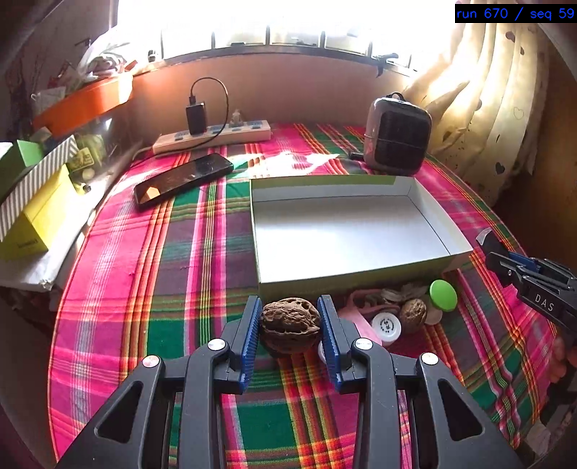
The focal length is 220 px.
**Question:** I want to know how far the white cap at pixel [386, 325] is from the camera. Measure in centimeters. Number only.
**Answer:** 15.6

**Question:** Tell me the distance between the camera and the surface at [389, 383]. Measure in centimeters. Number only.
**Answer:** 5.5

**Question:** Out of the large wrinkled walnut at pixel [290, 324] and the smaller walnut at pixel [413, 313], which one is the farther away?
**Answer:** smaller walnut

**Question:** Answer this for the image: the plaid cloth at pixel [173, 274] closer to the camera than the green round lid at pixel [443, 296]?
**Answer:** No.

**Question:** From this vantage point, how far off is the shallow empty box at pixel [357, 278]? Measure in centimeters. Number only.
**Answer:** 17.2

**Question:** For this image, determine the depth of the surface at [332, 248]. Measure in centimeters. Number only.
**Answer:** 23.0

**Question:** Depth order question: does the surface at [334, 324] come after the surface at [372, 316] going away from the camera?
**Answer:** No.

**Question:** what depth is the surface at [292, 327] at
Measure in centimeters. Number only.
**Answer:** 9.9

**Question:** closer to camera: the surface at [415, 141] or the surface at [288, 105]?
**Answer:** surface at [415, 141]

